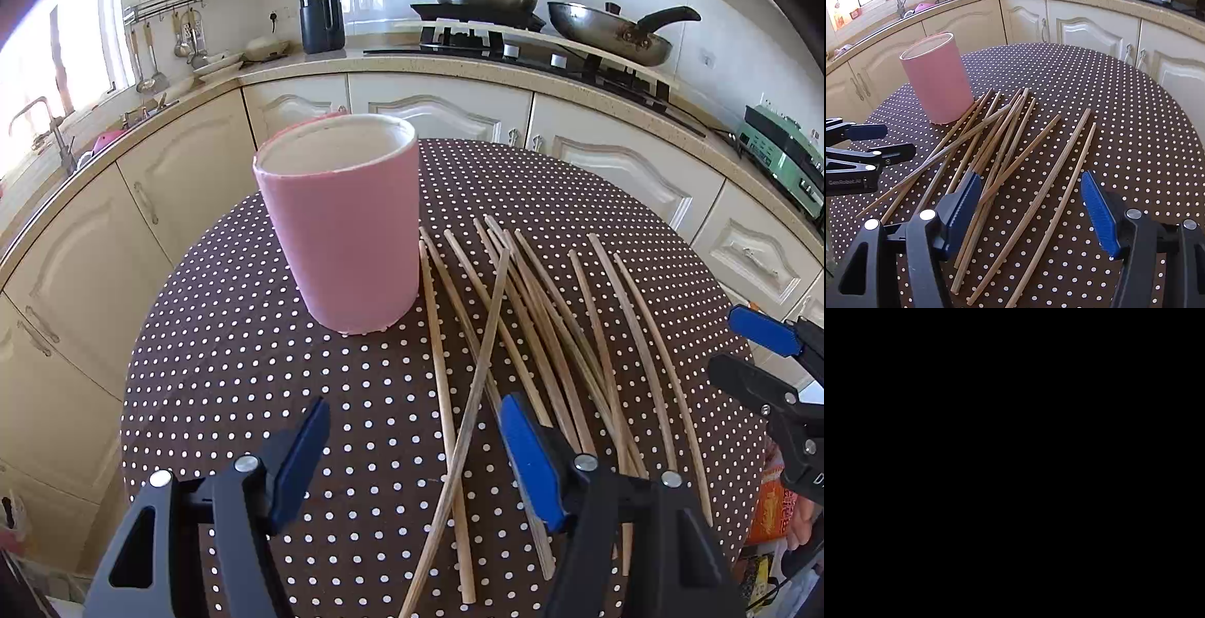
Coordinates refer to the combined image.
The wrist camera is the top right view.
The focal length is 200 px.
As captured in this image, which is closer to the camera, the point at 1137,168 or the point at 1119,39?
the point at 1137,168

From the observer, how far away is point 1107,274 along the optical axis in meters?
0.134

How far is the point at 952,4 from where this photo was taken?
2.532ft

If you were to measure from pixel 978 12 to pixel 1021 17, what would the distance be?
249mm

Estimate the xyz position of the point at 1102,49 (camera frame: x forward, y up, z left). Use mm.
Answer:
(545, 328, -280)

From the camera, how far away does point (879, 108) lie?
1.179ft

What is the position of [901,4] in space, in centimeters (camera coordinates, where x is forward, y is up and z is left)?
(89.9, 92.0, 77.9)

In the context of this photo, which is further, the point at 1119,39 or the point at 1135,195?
the point at 1119,39

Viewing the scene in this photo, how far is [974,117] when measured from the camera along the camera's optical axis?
278 mm

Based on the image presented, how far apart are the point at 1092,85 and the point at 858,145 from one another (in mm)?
424

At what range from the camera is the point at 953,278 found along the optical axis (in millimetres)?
153

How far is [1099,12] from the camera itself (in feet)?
1.506

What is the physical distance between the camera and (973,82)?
35.1 centimetres

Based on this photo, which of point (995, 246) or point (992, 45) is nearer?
point (995, 246)

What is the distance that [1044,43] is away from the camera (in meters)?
0.410

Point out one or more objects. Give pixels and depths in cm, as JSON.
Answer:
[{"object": "worktop", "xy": [1145, 124], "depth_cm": 21.9}, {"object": "chopsticks", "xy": [1011, 166], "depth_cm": 21.1}]

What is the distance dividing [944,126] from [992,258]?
19.6 cm

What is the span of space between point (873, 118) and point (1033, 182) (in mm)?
353
